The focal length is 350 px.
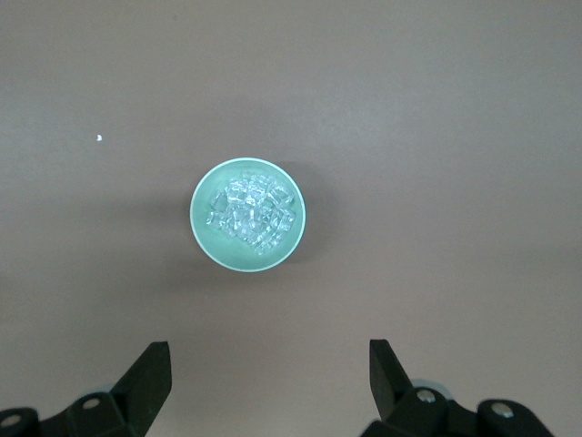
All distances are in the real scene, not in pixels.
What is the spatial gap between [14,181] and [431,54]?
0.558m

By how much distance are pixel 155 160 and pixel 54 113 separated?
140 millimetres

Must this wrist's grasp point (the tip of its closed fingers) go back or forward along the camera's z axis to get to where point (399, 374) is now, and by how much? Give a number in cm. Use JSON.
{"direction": "back", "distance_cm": 4.6}

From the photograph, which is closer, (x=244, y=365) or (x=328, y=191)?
(x=328, y=191)

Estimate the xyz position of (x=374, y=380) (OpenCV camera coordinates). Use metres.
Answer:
(0.033, 0.065, 0.141)

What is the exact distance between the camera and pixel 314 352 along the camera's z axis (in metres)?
0.497

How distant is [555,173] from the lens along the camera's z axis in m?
0.451

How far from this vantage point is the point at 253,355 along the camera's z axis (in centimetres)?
49.8

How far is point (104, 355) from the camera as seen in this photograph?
499mm

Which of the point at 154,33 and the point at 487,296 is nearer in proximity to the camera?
the point at 154,33

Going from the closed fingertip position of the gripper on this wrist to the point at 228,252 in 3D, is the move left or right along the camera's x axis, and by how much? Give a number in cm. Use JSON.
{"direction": "left", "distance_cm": 6.8}

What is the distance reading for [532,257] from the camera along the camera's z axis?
47.0 cm

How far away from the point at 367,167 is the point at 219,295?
262 mm

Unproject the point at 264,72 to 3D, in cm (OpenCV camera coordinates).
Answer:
(-3.6, -18.2, 43.3)

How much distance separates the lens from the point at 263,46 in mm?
428

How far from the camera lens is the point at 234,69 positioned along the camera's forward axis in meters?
0.432

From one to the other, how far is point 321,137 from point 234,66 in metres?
0.138

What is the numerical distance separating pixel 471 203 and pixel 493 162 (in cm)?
5.8

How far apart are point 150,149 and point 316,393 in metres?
0.409

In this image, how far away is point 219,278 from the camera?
47.9 cm

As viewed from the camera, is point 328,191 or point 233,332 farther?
point 233,332

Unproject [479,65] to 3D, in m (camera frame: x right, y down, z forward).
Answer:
(0.230, -0.191, 0.430)

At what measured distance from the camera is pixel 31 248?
473 mm

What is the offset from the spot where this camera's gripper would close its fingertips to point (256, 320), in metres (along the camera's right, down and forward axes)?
(-0.039, 0.079, 0.325)

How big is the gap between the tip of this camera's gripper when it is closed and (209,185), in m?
0.291
